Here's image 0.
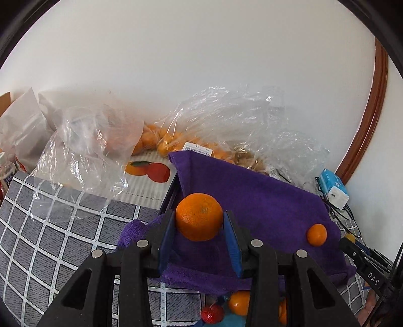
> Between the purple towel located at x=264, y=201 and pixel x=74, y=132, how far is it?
0.365 m
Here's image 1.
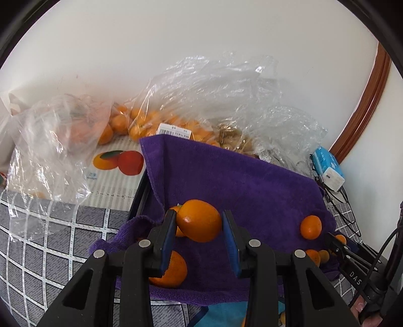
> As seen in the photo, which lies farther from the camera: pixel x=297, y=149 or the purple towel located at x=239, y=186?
pixel x=297, y=149
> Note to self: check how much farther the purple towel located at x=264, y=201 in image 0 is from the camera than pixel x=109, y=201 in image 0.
0.093 m
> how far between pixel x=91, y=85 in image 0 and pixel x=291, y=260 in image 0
0.483 m
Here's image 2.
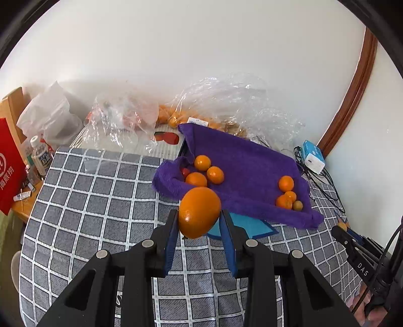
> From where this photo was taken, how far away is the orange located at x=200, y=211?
0.108 m
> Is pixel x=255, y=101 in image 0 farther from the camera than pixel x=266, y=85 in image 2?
no
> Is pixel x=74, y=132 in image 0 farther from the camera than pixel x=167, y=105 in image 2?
no
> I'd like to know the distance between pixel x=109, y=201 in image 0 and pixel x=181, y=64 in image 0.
0.312 m
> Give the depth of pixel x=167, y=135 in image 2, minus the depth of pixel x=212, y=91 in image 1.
0.131 m
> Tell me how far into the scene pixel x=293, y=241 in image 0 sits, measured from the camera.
0.209 m
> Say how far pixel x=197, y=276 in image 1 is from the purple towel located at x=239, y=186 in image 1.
0.153 m
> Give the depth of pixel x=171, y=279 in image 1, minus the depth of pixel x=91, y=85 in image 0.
-0.169 m
